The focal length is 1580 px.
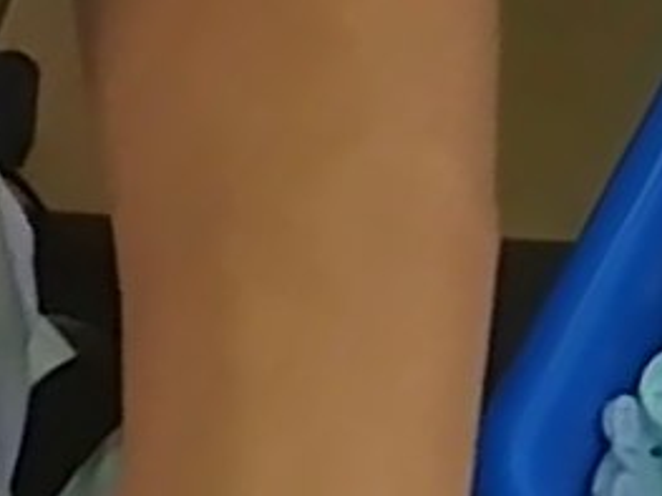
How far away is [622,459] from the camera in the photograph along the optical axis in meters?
0.292

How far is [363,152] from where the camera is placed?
0.727 ft

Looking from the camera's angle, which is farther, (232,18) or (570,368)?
(570,368)

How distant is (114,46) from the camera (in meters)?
0.231

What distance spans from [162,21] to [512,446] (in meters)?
0.100

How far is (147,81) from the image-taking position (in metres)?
0.227

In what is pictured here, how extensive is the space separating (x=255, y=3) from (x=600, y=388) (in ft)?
0.378

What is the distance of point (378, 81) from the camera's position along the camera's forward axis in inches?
8.88

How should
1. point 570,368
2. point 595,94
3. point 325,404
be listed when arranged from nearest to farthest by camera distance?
point 325,404, point 570,368, point 595,94

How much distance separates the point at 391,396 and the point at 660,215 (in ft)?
0.386

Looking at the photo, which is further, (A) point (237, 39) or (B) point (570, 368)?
(B) point (570, 368)

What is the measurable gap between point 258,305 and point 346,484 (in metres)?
0.027

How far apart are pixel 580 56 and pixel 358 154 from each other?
1.426 ft

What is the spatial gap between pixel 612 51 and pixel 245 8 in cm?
43.0

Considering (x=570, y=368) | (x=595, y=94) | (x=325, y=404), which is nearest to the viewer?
(x=325, y=404)

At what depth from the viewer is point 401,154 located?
8.80 inches

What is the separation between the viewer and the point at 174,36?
0.740ft

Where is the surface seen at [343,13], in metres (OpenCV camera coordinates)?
(0.002, -0.033, 0.226)

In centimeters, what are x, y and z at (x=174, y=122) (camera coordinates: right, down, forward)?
(-2.2, -1.8, 22.7)

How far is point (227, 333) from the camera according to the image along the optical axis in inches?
8.33

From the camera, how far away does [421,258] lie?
0.221 metres

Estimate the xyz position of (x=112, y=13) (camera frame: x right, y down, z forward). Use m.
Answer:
(-0.032, -0.034, 0.230)

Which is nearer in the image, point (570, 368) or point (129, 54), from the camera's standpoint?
point (129, 54)
